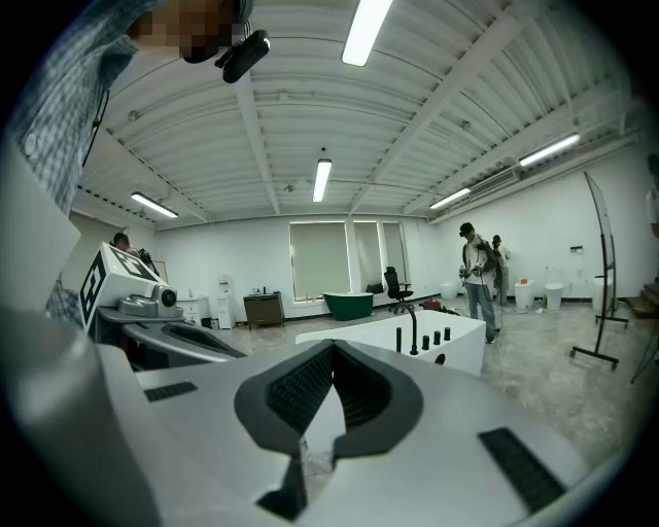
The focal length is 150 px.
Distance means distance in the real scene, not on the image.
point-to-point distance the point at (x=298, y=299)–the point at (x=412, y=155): 13.4 feet
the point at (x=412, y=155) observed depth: 7.2 feet
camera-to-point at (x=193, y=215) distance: 10.6 feet
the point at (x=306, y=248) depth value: 13.7 feet
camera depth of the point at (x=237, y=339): 8.5 feet
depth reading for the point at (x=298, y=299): 13.2 feet
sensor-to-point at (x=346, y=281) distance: 14.4 feet
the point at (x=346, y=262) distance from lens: 14.5 feet
